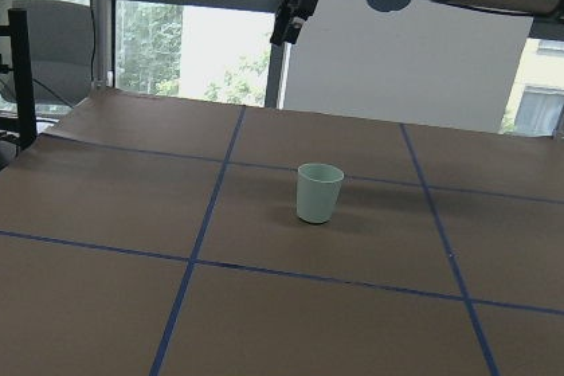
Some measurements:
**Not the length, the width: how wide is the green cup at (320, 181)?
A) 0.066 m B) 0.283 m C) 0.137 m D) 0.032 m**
A

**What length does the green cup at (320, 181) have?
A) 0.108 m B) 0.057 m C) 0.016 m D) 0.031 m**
A

